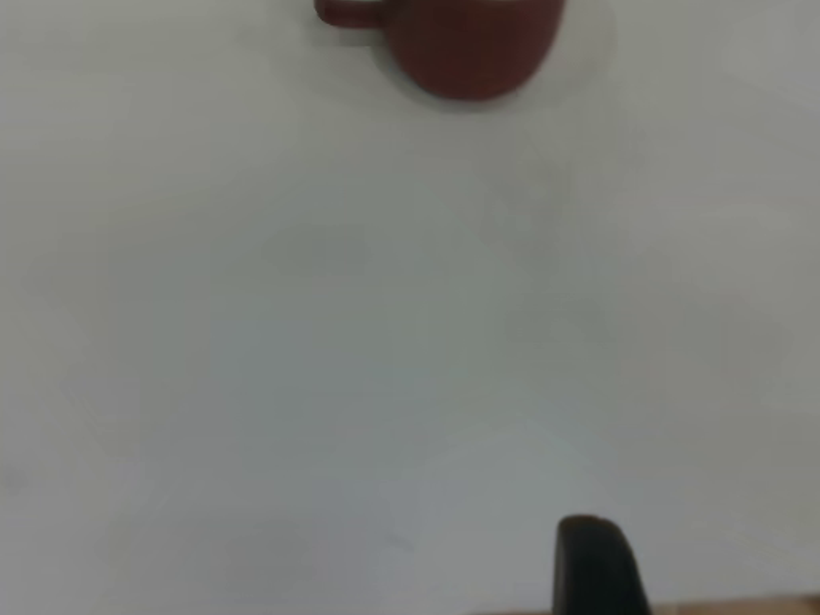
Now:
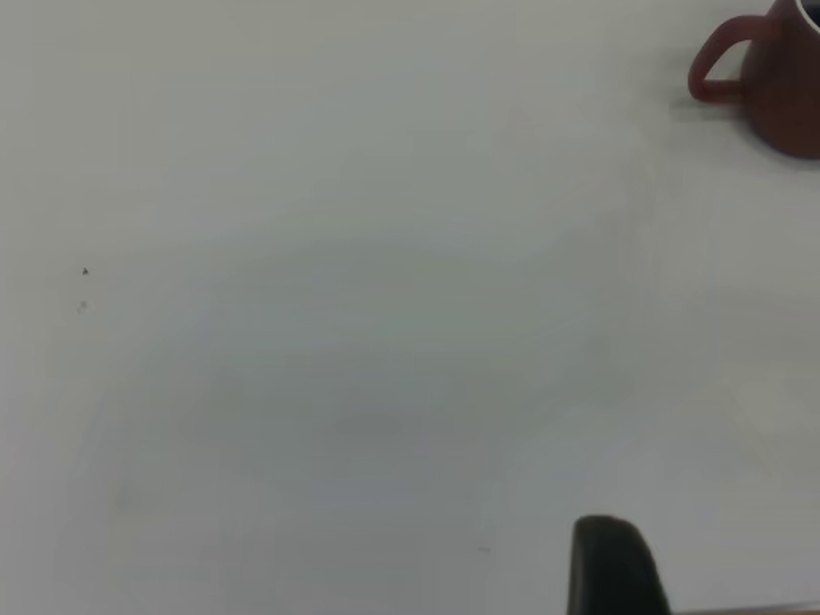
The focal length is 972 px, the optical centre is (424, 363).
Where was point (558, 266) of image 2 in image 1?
[491, 218]
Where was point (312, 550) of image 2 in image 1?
[215, 537]
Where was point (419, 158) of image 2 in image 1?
[341, 80]
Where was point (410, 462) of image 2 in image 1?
[323, 440]
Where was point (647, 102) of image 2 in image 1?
[599, 24]
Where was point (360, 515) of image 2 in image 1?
[268, 498]
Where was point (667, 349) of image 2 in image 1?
[603, 318]
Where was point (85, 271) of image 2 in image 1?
out of view
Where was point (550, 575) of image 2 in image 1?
[467, 565]
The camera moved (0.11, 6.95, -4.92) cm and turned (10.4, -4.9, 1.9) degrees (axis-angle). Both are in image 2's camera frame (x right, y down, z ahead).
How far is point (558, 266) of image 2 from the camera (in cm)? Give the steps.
Same point in image 1: (491, 218)
Lens distortion: small
Without the rotation = (491, 218) rotated by (-10.4, 4.9, -1.9) degrees = (572, 392)
Disparity in y = 392 − 266 = 126 px
Pixels from centre = 392 − 363 = 29 px
Depth = (focal length × move down − pixels from centre × move ahead) / disparity = (972 × 6.95 − 29 × (-4.92)) / 126 = (6755.4 − (-142.68)) / 126 = 6898.08 / 126 = 54.7 cm
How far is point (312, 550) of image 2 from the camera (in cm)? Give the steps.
Same point in image 1: (215, 537)
Lens distortion: small
Without the rotation = (215, 537) rotated by (-10.4, 4.9, -1.9) degrees = (301, 729)
Disparity in y = 729 − 550 = 179 px
Pixels from centre = 729 − 363 = 366 px
Depth = (focal length × move down − pixels from centre × move ahead) / disparity = (972 × 6.95 − 366 × (-4.92)) / 179 = (6755.4 − (-1800.72)) / 179 = 8556.12 / 179 = 47.8 cm
